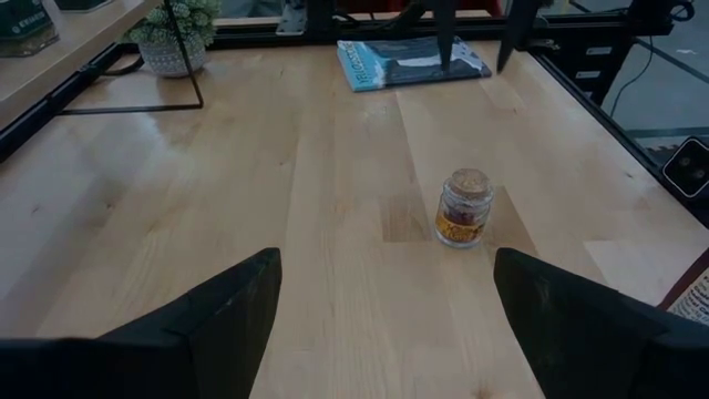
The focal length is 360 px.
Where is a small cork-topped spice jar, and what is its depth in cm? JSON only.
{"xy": [466, 197], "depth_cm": 27.2}
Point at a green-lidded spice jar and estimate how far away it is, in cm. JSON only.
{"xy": [28, 32], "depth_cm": 25.2}
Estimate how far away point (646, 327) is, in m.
0.061
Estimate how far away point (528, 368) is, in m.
0.226
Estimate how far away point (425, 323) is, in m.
0.252
